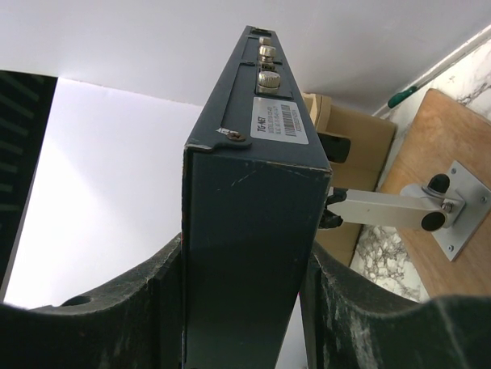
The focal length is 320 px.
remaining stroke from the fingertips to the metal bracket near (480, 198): 15.7 centimetres
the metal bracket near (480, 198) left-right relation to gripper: right
